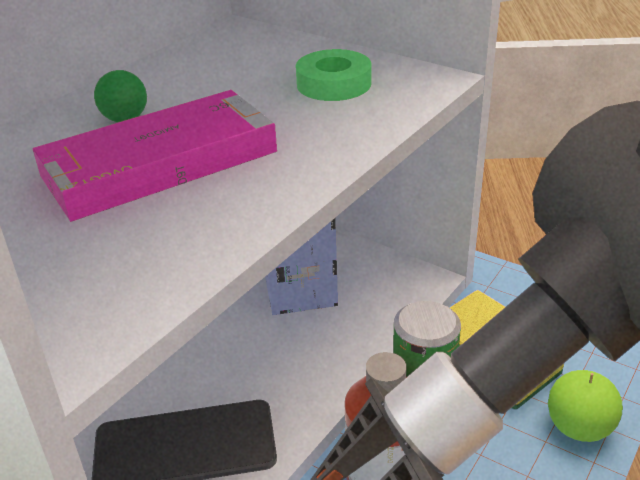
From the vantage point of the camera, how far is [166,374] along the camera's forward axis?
747 mm

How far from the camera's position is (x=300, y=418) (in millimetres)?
697

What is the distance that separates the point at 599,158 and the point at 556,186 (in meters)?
0.030

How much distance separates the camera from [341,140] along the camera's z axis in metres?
0.623

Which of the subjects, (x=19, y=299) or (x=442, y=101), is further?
(x=442, y=101)

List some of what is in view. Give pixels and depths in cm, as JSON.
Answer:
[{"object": "phone", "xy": [187, 444], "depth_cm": 66.8}, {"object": "box", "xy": [153, 153], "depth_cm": 56.6}]

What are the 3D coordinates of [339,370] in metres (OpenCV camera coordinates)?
(0.018, 0.123, 0.742)

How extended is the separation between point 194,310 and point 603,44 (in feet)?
2.632

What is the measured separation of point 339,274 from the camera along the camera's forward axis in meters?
0.858

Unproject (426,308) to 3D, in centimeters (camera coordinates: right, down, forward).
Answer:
(8.6, 5.5, 63.3)

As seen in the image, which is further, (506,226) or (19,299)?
(506,226)

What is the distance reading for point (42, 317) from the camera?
1.529 feet

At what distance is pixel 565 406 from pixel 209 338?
0.342 meters

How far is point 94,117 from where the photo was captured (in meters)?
0.671

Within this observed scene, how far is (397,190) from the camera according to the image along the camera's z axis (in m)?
0.841

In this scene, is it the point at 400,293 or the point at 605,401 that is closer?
the point at 605,401

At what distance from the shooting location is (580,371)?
26.83 inches

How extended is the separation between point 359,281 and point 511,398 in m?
0.427
